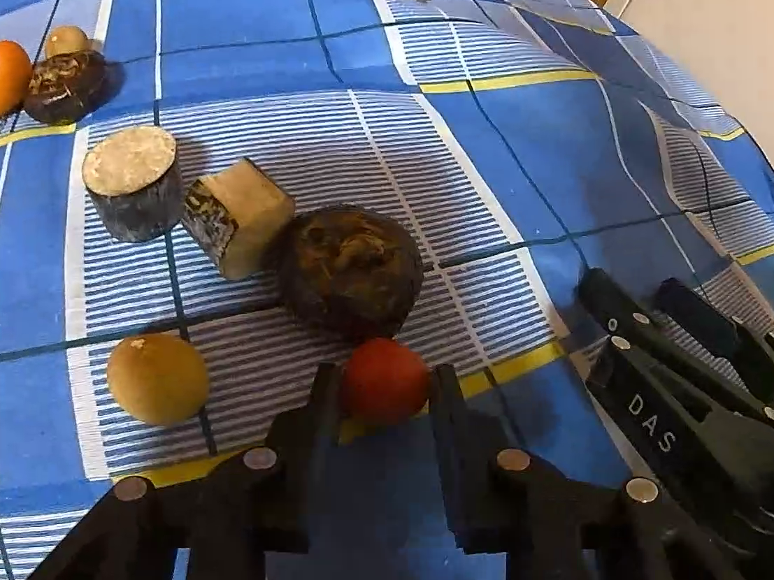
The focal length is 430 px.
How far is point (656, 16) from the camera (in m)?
0.457
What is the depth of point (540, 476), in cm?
7.0
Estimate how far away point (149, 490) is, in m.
0.064
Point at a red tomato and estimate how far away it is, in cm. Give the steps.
Location: (384, 389)
Edges: (380, 424), (393, 340)
Size in the image = sqrt((393 - 380)^2 + (424 - 340)^2) = 85 px
Real size: about 2.4 cm
Depth = focal length * real size / size in the image = 430 * 2.4 / 85 = 12.1 cm
